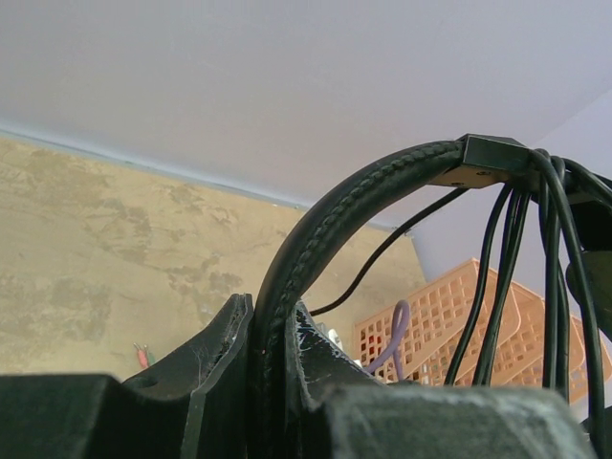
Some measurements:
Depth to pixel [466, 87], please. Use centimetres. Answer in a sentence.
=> In camera coordinates, pixel [466, 87] has a depth of 70.6 centimetres.
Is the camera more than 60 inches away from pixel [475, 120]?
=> No.
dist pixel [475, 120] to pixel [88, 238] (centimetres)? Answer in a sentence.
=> The segment joining pixel [475, 120] and pixel [88, 238] has a length of 70.0 centimetres.
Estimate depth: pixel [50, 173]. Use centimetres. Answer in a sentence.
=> The camera sees pixel [50, 173] at a depth of 59.1 centimetres.
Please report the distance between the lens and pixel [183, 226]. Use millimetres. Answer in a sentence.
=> In this image, the depth of pixel [183, 226] is roughly 680 millimetres.
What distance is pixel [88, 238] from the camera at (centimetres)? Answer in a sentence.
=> The camera is separated from pixel [88, 238] by 57.4 centimetres.
